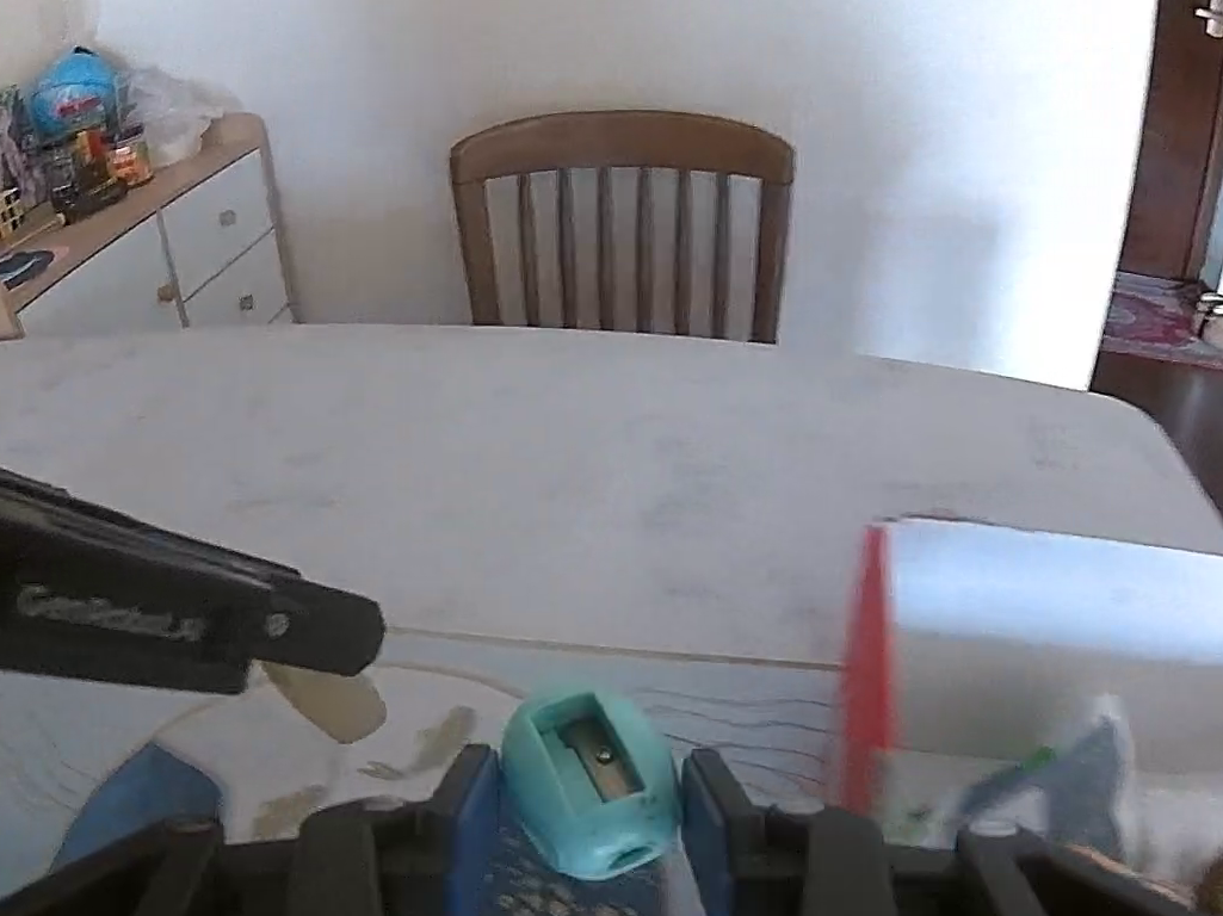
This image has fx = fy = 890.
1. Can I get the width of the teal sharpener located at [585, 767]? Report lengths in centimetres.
I'd estimate 2.6 centimetres.
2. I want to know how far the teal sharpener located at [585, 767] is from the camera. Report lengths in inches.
Approximately 5.5 inches.
